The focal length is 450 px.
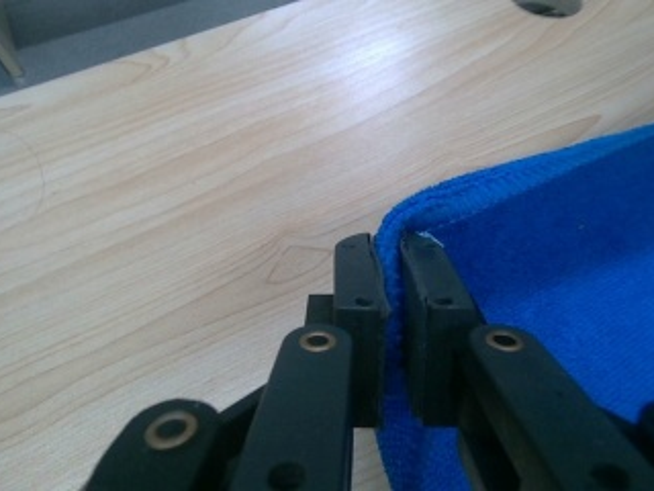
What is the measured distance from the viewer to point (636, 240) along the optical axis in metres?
0.18

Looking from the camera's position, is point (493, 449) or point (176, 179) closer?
point (493, 449)

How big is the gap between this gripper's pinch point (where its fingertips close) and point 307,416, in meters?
0.06

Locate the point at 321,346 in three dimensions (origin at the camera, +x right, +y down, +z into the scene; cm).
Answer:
(-0.1, 1.7, 7.3)

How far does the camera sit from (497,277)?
166 millimetres

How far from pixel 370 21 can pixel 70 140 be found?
0.646 feet

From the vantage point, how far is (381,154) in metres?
0.23

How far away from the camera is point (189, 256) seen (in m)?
0.20

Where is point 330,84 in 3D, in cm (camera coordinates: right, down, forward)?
(0.2, -9.4, 25.9)

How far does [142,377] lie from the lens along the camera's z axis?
17.0cm

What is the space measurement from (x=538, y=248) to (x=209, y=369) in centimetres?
13.5

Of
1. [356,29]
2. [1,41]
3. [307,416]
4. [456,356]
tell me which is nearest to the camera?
[307,416]

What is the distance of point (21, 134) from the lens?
0.797 ft

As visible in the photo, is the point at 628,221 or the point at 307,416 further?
the point at 628,221

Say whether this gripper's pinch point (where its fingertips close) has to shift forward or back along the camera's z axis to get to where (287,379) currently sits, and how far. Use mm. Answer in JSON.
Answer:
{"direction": "back", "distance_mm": 50}

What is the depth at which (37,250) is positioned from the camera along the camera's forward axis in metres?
0.20

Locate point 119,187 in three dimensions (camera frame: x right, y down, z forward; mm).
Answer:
(-102, -29, 221)

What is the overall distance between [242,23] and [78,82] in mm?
108

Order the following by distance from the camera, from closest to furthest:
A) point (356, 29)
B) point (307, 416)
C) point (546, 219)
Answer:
point (307, 416) < point (546, 219) < point (356, 29)

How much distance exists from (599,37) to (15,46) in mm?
1463

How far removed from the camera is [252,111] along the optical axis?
24.8 cm

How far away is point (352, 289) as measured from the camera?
0.09 m

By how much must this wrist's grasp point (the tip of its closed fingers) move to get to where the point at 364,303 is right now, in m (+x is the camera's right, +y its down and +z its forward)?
(-0.006, 0.003, -0.031)

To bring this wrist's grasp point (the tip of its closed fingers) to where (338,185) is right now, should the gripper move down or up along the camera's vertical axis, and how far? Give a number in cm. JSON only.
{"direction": "up", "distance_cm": 3.7}

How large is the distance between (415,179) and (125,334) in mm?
148

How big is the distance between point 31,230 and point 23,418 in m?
0.09

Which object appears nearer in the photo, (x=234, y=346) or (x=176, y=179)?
(x=234, y=346)
